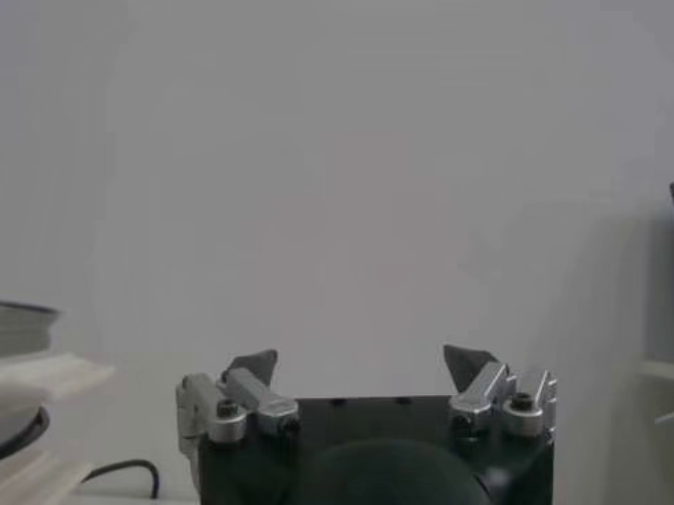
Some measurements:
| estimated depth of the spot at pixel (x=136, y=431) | 55 centimetres |
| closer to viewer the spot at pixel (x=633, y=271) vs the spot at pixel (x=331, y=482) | The spot at pixel (x=331, y=482) |
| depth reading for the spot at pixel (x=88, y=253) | 57 centimetres |
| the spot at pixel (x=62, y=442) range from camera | 55 centimetres |
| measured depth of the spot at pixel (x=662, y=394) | 55 centimetres |
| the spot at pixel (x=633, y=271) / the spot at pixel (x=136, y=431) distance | 69 centimetres |
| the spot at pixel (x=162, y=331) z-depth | 57 centimetres |
